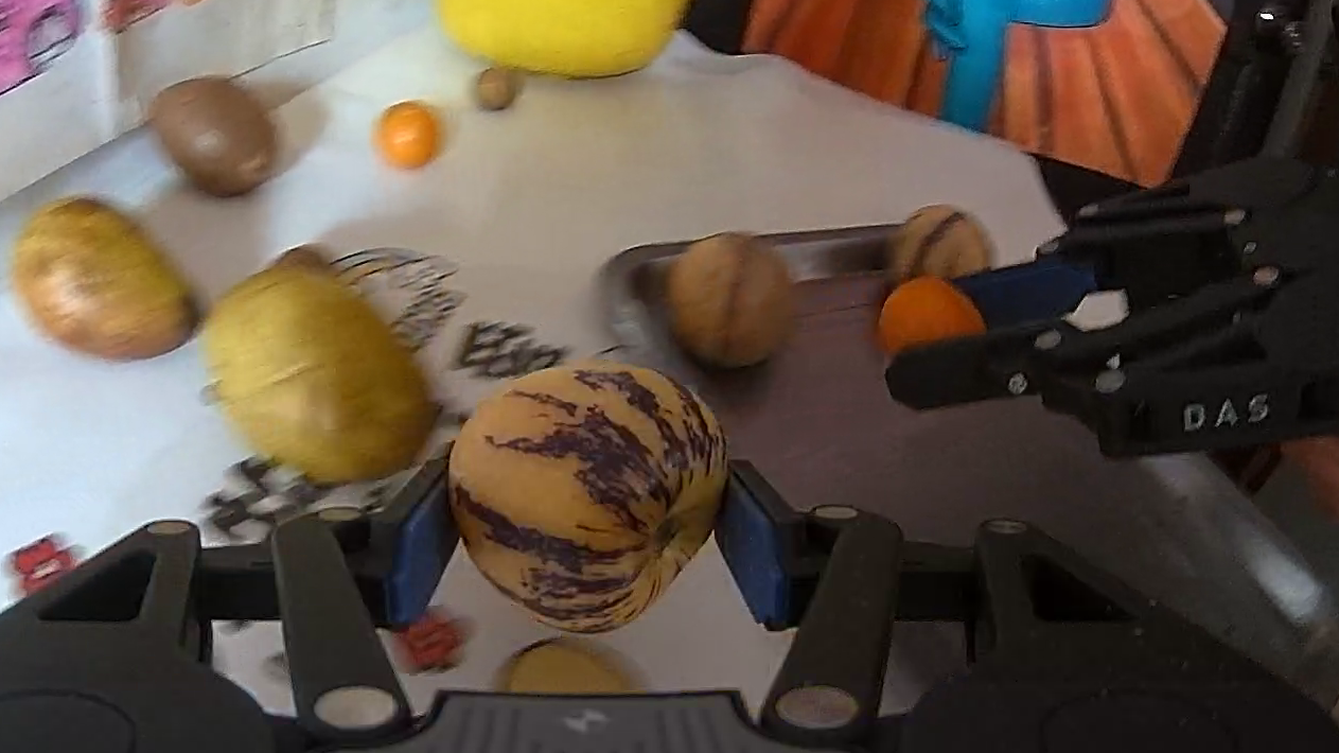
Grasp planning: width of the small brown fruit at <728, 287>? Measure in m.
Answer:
Approximately 0.05m.
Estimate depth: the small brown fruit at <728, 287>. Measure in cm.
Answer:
Approximately 27cm.
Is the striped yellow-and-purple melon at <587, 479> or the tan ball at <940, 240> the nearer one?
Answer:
The striped yellow-and-purple melon.
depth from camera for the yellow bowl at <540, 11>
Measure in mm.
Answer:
Approximately 460mm.
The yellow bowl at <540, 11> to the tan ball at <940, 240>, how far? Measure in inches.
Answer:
Approximately 11in.
